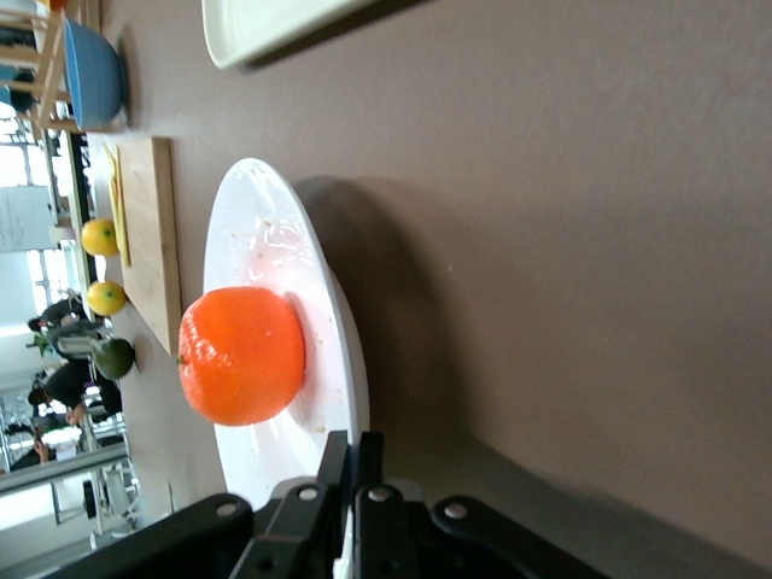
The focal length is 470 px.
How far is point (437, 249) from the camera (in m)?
0.170
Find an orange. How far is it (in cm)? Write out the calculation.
Pixel: (243, 349)
Edges: (241, 286), (241, 425)
Apparent size = 425 - 286 = 139 px
Physical size ≈ 6.7 cm
Distance = focal length · physical size / apparent size = 470 · 6.7 / 139 = 22.7 cm
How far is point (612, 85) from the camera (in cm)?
11.3
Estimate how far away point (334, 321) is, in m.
0.152
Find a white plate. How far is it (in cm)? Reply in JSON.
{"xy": [261, 238], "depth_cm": 23.9}
